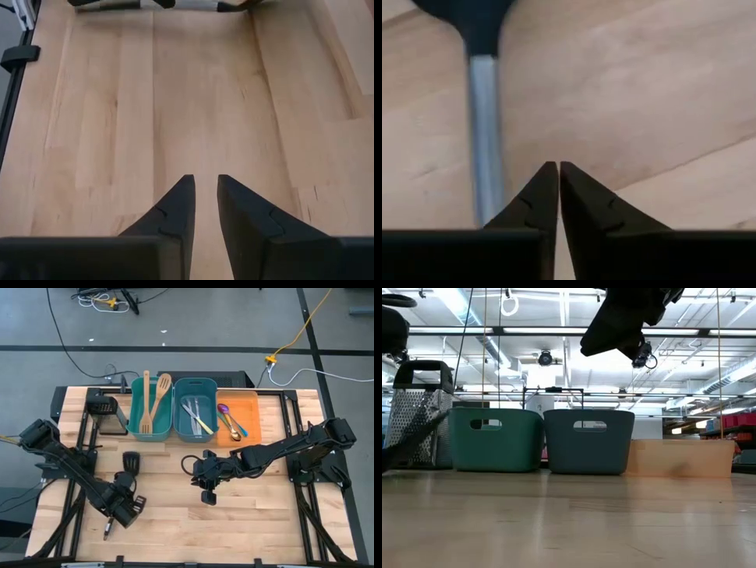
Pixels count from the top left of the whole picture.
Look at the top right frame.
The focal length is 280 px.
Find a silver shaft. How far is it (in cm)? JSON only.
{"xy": [485, 125], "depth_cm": 15.0}
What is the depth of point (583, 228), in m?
0.073
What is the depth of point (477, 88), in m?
0.149
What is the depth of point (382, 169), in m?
0.159
